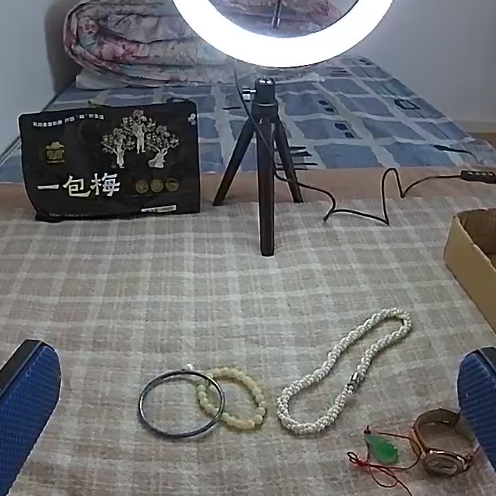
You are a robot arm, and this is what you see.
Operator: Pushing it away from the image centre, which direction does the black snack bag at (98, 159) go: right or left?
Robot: Left.
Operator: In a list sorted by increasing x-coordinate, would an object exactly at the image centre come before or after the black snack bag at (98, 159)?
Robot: After.
